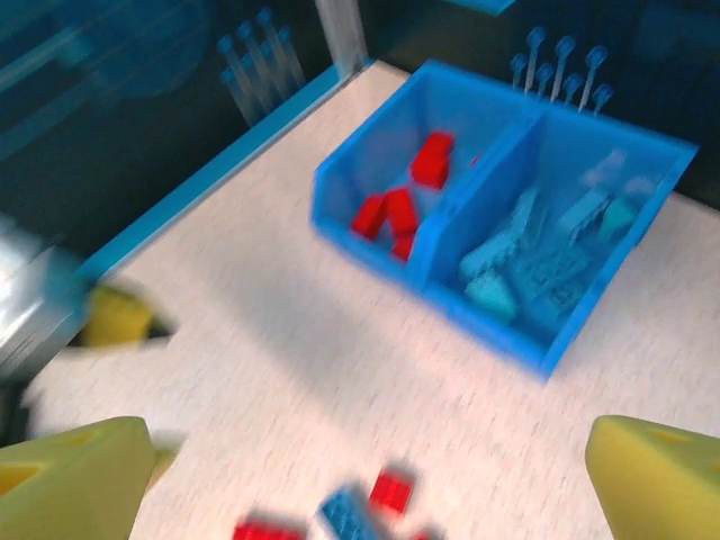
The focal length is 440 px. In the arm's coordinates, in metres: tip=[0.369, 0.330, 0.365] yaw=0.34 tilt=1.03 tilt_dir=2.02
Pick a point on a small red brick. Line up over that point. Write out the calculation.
Small red brick: at (368, 219)
Where the gripper would land: (439, 522)
Gap right in the picture: about -0.052 m
Gap up in the picture: about 0.318 m
Picture right, in the arm's axes = (cos(yaw), sin(yaw)) = (cos(0.34), sin(0.34)) = (0.943, 0.333)
Picture up, in the arm's axes = (-sin(yaw), cos(yaw)) = (-0.333, 0.943)
Move = gap right * picture right + gap up * picture up = -0.052 * (0.943, 0.333) + 0.318 * (-0.333, 0.943) = (-0.155, 0.283) m
New position = tip + move = (0.369, 0.330) + (-0.155, 0.283) = (0.214, 0.613) m
Distance to move = sqrt((-0.155)^2 + 0.283^2) = 0.323 m
Lined up before moving (within 0.02 m)? 0.323 >= 0.02, so no
